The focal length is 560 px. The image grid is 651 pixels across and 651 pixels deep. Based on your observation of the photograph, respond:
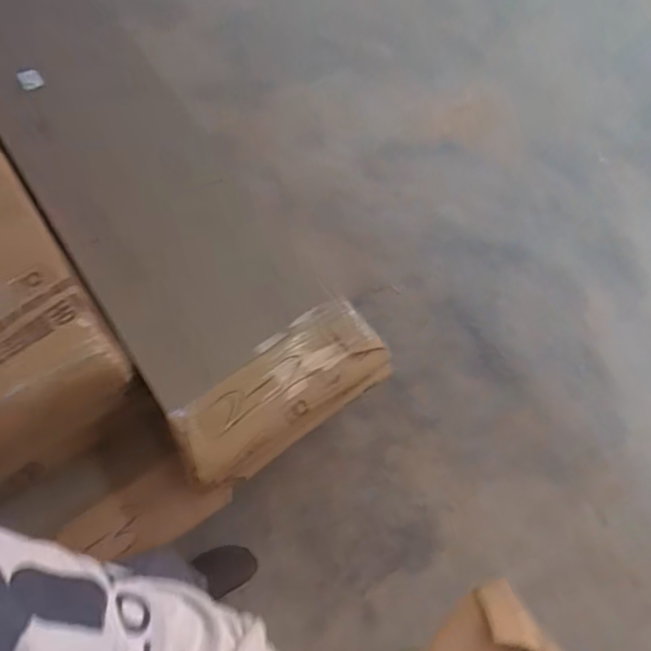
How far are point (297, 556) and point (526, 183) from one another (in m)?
1.209

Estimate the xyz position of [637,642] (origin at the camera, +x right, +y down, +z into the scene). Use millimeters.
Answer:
(649, 657, 1166)

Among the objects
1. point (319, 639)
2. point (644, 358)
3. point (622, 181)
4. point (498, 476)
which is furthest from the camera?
point (622, 181)

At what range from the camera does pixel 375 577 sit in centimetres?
122.1

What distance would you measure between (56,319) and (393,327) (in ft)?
2.686

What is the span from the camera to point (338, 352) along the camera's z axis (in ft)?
3.442

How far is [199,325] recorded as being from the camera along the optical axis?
130.7cm

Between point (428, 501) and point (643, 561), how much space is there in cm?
47.9

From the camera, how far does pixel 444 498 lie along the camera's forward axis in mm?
1297

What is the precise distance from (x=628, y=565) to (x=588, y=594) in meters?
0.113

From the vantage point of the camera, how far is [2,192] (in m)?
1.017

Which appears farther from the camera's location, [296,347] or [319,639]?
[319,639]

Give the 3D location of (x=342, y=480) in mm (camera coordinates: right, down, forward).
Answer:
(41, 360, 1307)

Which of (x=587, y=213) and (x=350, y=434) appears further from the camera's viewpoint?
(x=587, y=213)

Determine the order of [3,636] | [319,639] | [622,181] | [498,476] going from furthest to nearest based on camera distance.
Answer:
[622,181] → [498,476] → [319,639] → [3,636]

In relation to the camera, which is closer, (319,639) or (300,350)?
(300,350)

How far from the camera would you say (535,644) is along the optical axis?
461mm

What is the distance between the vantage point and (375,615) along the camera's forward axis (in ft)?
3.946

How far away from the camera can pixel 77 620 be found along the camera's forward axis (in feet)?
0.843

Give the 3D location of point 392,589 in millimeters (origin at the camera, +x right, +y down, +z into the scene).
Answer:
(144, 571, 1216)

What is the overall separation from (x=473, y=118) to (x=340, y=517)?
1271mm

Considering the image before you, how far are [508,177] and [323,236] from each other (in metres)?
0.601

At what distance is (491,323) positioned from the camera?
1.502m
